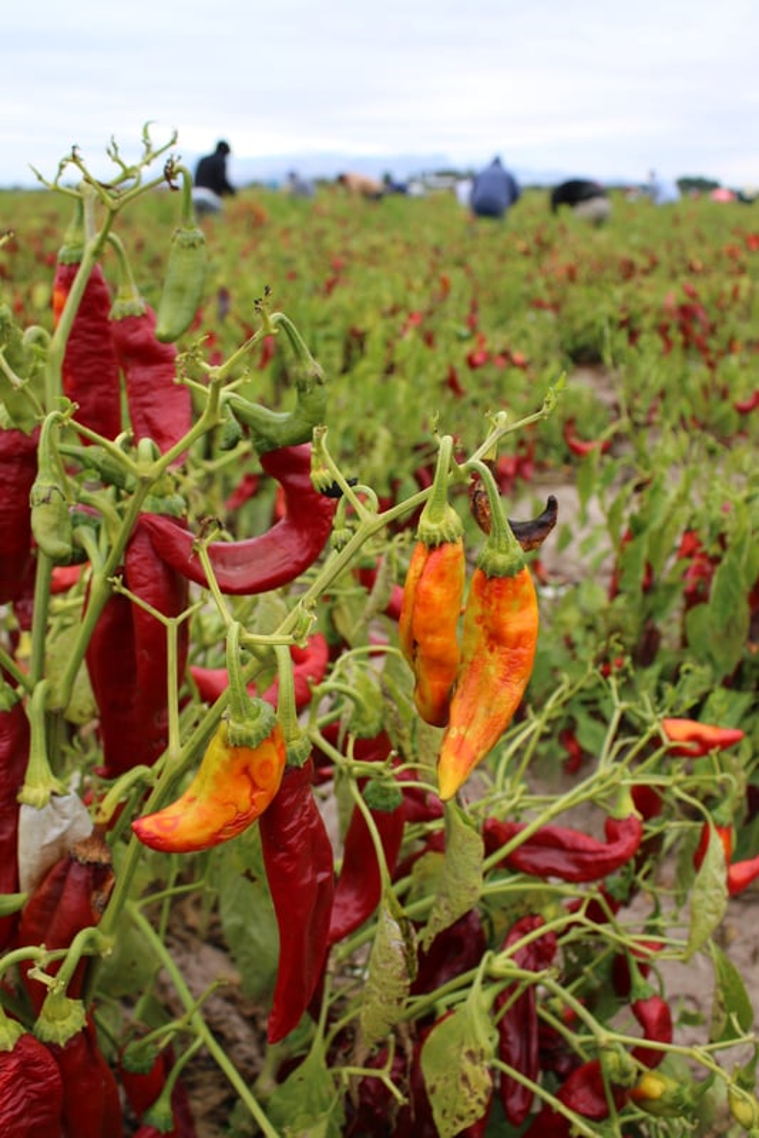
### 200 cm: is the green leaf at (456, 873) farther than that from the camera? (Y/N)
N

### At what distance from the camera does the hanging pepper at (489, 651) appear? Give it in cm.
73.9

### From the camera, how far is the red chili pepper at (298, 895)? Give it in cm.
80.3

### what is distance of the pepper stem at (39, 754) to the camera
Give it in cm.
81.4

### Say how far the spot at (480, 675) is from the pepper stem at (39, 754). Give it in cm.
22.0

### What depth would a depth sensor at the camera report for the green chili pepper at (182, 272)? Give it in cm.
85.8

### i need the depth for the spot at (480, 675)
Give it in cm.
74.3

